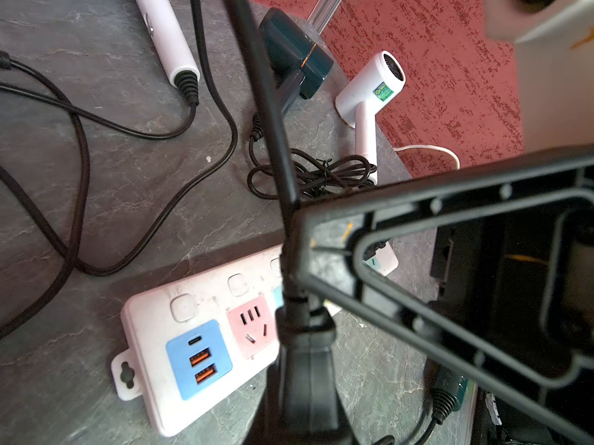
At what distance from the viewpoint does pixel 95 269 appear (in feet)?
0.565

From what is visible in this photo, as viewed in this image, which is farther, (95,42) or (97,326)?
(95,42)

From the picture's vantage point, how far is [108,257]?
181 millimetres

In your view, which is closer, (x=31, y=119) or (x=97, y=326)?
(x=97, y=326)

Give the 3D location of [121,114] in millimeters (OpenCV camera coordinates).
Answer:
(-161, -93, 231)

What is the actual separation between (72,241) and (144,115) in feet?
0.434

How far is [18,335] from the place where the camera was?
143mm

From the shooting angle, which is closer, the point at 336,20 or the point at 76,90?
the point at 76,90

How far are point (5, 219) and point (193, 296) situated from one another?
12.3 centimetres

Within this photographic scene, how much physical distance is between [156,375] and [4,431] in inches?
2.73

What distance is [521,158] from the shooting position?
5.6 cm

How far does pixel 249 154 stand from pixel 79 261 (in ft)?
0.624

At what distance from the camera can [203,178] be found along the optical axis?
252 mm

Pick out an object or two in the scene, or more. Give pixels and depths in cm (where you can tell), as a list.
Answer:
- black plug [377,250]
- strip [150,319]: 15.5 cm

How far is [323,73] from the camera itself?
1.272 ft

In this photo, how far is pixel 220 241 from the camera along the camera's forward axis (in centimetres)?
23.6

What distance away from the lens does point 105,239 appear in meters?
0.185

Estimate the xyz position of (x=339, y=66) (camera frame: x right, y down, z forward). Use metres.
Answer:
(0.102, -0.346, 0.588)
